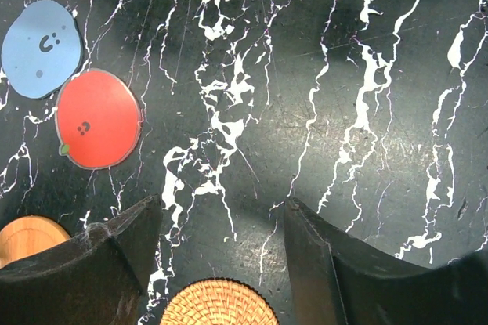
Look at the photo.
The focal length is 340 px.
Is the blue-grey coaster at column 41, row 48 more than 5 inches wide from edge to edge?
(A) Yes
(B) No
B
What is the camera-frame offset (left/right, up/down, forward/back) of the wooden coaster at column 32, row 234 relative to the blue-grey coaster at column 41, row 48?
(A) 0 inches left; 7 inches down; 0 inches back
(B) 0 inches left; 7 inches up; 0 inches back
A
